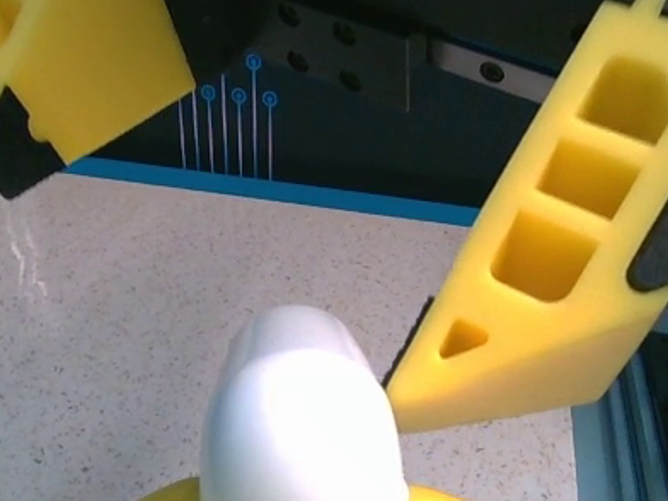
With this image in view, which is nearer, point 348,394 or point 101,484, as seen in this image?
point 348,394

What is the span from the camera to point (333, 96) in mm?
717

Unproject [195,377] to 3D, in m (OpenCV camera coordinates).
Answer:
(-0.099, 0.091, 0.466)

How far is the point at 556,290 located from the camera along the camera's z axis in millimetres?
94

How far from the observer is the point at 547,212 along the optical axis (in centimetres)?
8.6

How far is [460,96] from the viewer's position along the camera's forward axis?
2.251ft

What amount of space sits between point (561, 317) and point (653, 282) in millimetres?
11

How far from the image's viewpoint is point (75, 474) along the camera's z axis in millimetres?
385

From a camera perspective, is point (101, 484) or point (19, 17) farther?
point (101, 484)

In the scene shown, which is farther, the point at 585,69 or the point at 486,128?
the point at 486,128

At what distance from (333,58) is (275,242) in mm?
478

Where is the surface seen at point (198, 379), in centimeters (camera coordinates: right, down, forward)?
(-9.6, 9.2, 46.4)

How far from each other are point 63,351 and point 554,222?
0.47 metres

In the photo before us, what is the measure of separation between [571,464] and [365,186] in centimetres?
42.0

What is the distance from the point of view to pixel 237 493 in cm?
6.1

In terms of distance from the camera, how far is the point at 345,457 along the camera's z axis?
0.06m

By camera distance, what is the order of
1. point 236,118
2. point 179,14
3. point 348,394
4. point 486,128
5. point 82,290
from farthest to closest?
point 236,118
point 486,128
point 82,290
point 179,14
point 348,394

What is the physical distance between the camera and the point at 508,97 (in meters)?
0.68

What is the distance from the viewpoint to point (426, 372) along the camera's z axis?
0.09m

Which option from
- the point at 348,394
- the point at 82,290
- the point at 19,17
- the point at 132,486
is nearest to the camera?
the point at 348,394

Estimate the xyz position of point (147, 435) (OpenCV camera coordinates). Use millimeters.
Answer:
(-120, 119, 415)

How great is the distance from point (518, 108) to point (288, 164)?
25.7cm
